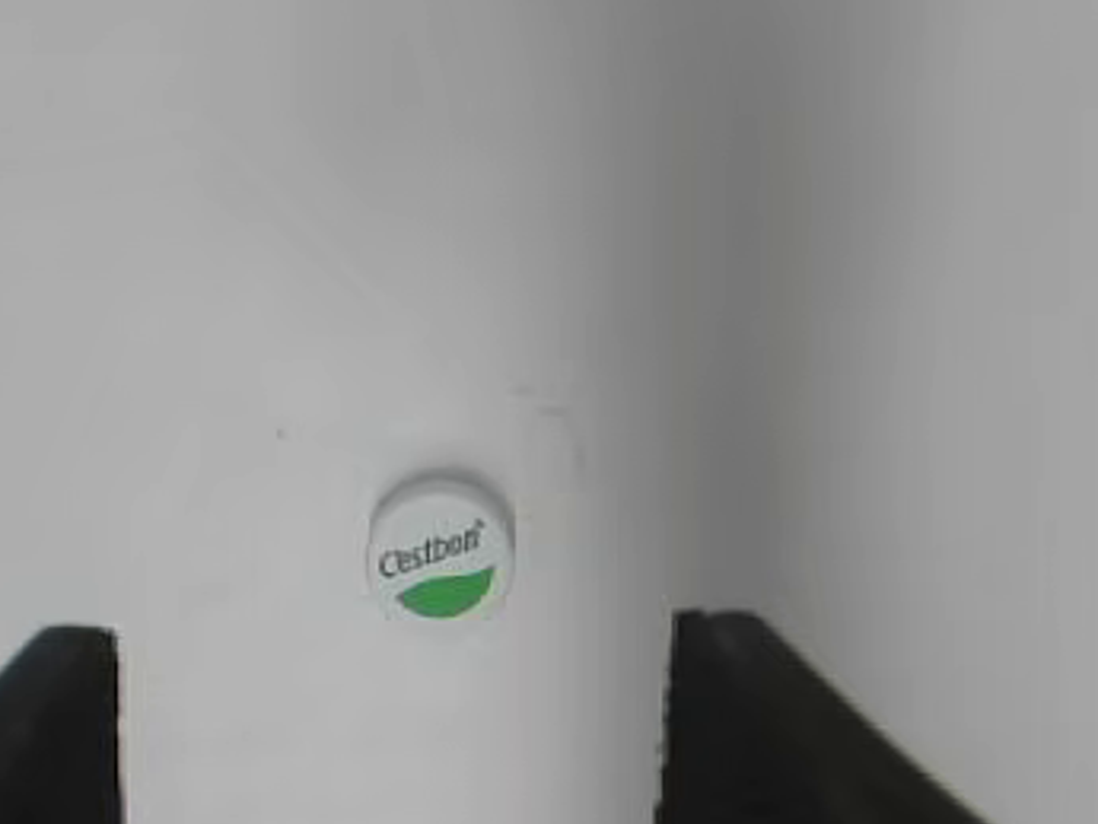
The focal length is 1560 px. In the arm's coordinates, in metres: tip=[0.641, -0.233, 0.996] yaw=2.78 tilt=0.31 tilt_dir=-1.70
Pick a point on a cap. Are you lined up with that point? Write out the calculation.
Cap: at (437, 542)
Going straight down, the gripper lands at: (450, 407)
Offset right in the picture ≈ -0.002 m
Offset up in the picture ≈ -0.028 m
Picture right, in the arm's axes = (cos(yaw), sin(yaw)) = (cos(2.78), sin(2.78)) = (-0.935, 0.354)
Picture up, in the arm's axes = (-sin(yaw), cos(yaw)) = (-0.354, -0.935)
Move = offset right × picture right + offset up × picture up = -0.002 × (-0.935, 0.354) + (-0.028) × (-0.354, -0.935) = (0.012, 0.025) m
Target = tip + move = (0.641, -0.233) + (0.012, 0.025) = (0.653, -0.208) m
Distance to move = √(0.012² + 0.025²) = 0.028 m
Lined up (within 0.02 m)? 0.028 ≥ 0.02, so no
